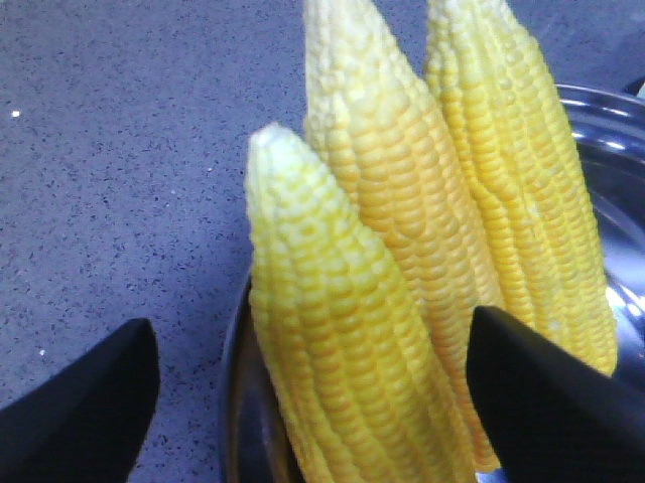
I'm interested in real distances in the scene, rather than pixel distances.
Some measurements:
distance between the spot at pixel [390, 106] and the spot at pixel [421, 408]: 7.6 cm.
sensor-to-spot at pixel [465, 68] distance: 15.0 cm.
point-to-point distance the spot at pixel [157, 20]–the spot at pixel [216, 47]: 5.1 cm.
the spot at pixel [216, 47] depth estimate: 37.7 cm.
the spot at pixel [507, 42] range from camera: 14.8 cm.
